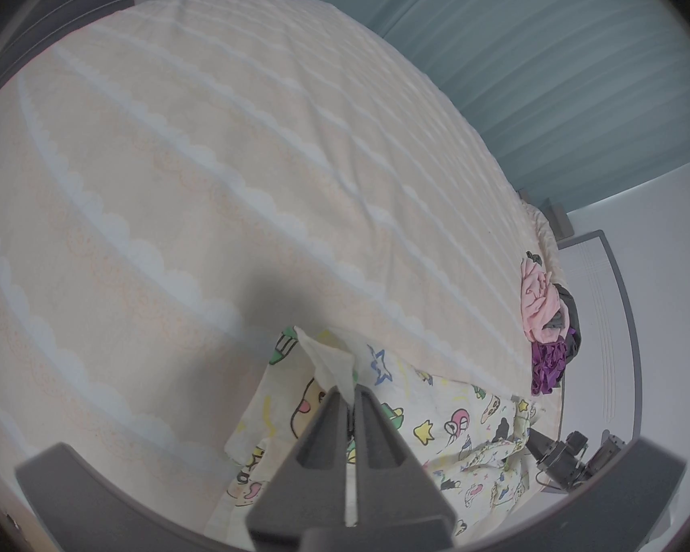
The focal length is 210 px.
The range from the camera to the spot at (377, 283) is 176 millimeters.
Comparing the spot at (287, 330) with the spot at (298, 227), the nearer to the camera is the spot at (287, 330).
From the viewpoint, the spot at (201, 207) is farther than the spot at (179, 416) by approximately 35 millimeters.
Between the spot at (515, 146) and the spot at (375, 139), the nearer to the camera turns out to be the spot at (375, 139).
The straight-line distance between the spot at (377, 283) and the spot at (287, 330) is 87 millimeters.
